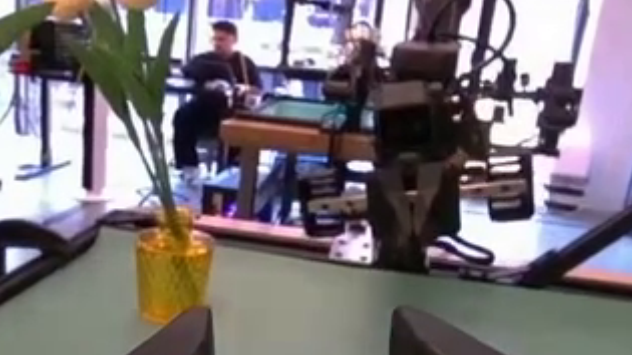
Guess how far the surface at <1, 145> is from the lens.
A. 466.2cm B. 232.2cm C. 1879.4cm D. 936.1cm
A. 466.2cm
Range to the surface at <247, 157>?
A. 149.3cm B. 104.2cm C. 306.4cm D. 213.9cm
D. 213.9cm
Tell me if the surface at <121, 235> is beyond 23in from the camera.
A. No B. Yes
B. Yes
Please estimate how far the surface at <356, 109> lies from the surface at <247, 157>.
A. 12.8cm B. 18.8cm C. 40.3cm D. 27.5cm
C. 40.3cm
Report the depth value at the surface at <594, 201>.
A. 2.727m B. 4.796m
B. 4.796m
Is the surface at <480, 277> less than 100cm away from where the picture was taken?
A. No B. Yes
B. Yes
